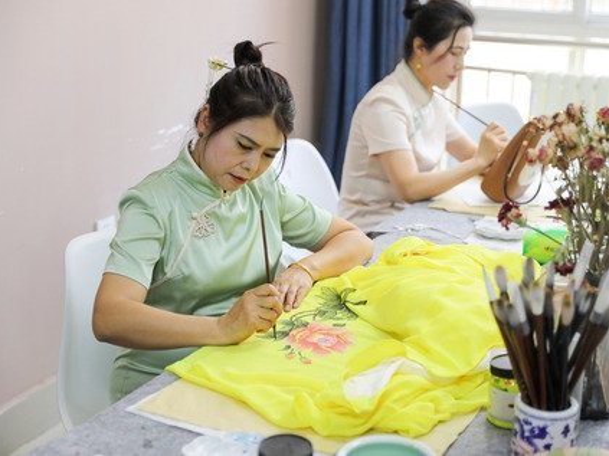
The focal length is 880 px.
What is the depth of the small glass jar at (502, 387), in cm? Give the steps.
Endpoints: (505, 353), (500, 428)
Physical size ~ 9.7 cm
Apparent size = sqrt((505 - 500)**2 + (428 - 353)**2) = 75 px
Depth = focal length * physical size / apparent size = 880 * 9.7 / 75 = 113.8 cm
